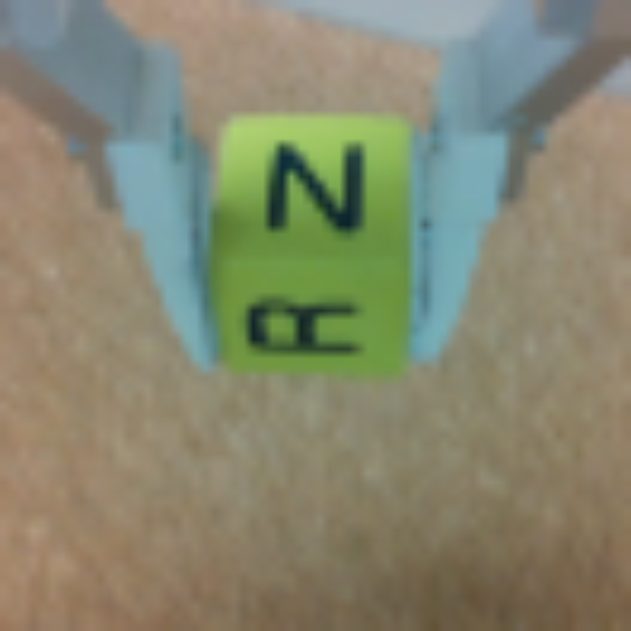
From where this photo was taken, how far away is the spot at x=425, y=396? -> ~34.1 cm.
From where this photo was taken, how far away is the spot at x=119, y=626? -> ~30.1 cm.
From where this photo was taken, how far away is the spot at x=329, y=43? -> ~41.5 cm.
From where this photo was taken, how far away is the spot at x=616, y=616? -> ~30.3 cm.
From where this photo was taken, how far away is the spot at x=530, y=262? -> ~36.6 cm.
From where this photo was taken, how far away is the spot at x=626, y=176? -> ~38.4 cm.
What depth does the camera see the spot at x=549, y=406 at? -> ~33.6 cm.
